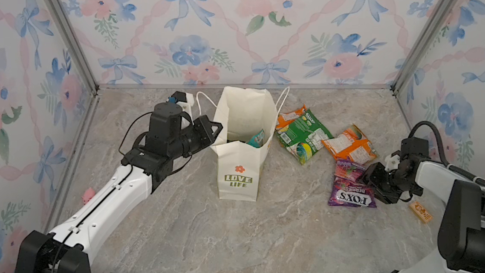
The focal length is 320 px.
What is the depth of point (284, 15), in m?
1.046
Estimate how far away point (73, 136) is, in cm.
114.9
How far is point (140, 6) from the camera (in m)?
1.012
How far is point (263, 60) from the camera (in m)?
1.181
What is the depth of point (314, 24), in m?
1.062
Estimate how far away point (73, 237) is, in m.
0.440
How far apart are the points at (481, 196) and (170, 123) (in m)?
0.548
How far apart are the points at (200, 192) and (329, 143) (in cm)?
44.1
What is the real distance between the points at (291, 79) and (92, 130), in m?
0.766
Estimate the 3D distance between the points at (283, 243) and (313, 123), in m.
0.410
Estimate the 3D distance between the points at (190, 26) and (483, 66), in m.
0.853
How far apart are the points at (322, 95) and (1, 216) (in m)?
1.059
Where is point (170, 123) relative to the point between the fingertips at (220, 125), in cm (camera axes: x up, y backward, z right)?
0.6, 19.1, -9.6
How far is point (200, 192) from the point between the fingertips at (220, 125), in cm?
25.5
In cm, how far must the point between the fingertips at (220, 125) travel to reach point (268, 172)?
28.1
